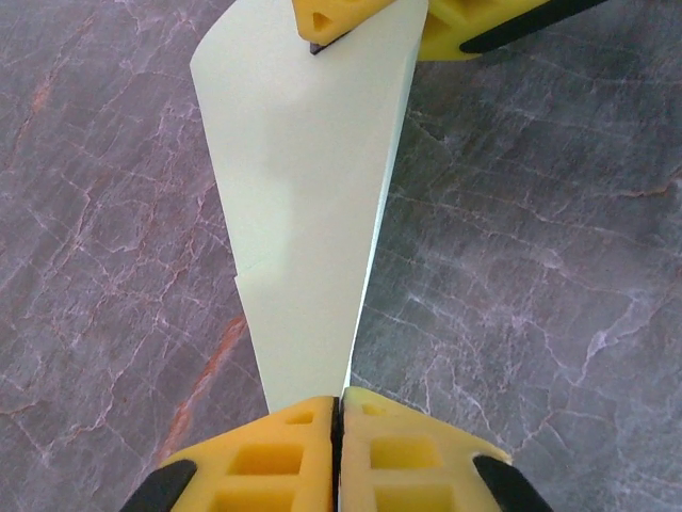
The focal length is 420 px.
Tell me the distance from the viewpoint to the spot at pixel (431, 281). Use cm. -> The spot at pixel (431, 281) sits about 11.6 centimetres away.
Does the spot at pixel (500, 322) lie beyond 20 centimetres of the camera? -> Nope
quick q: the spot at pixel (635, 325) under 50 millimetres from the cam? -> Nope
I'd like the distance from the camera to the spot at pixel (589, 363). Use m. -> Around 0.098 metres.
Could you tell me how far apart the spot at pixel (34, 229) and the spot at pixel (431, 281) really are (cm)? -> They're about 17.0 centimetres apart.
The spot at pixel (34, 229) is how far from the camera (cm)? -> The spot at pixel (34, 229) sits about 17.9 centimetres away.
